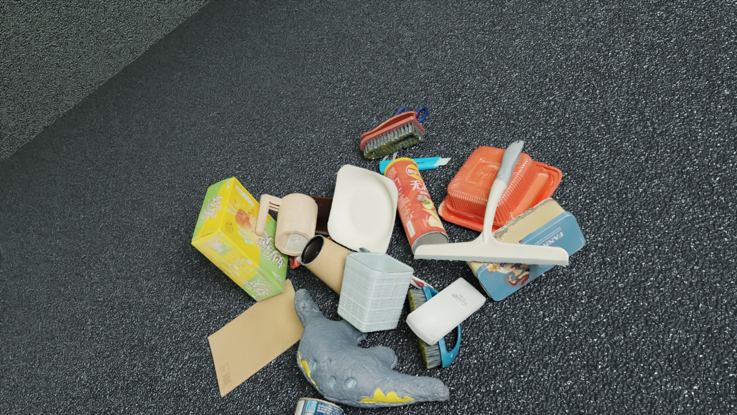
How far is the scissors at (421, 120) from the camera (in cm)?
120.4
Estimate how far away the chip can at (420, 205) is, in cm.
100.0
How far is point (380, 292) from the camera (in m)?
0.842
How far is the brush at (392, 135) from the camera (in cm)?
115.7
